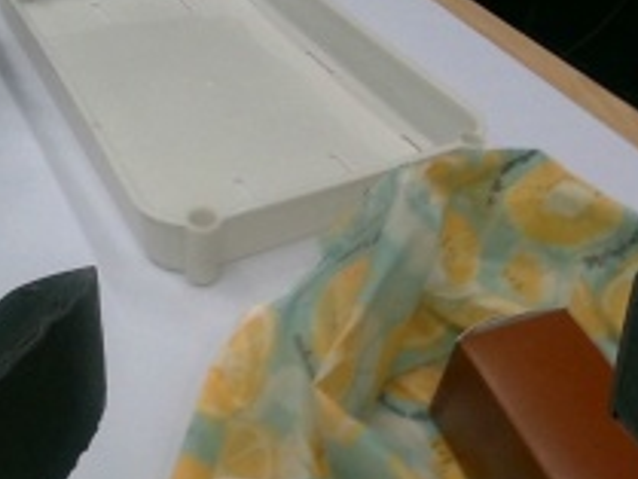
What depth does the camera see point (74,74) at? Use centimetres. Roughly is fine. 43 centimetres
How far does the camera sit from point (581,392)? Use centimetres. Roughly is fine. 23 centimetres
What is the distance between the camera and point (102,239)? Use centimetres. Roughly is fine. 33 centimetres
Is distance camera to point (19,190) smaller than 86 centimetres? Yes
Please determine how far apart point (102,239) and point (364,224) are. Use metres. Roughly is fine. 0.15 metres
